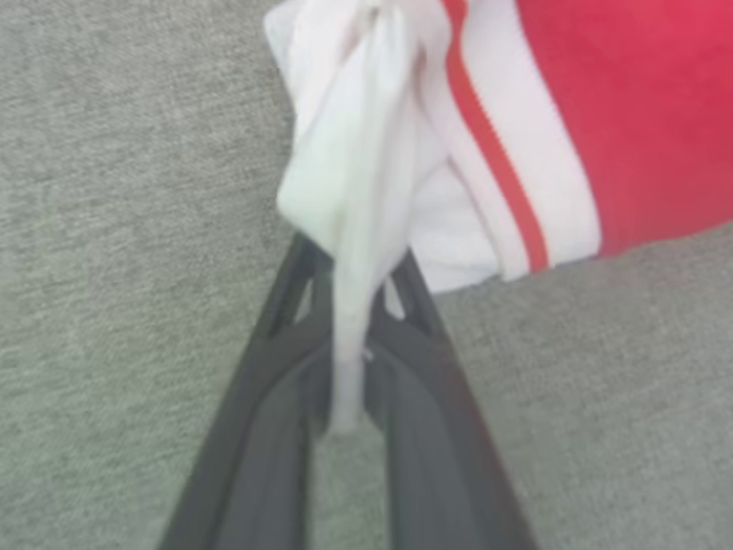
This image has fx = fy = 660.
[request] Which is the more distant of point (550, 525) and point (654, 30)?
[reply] point (550, 525)
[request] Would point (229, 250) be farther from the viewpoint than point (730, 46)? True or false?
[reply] True
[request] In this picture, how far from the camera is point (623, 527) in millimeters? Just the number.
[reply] 145
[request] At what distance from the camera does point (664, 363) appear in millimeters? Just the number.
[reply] 144
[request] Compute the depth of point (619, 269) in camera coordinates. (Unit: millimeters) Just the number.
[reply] 142
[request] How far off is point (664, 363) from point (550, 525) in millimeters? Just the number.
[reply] 42
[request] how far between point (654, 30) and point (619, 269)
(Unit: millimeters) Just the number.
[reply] 56
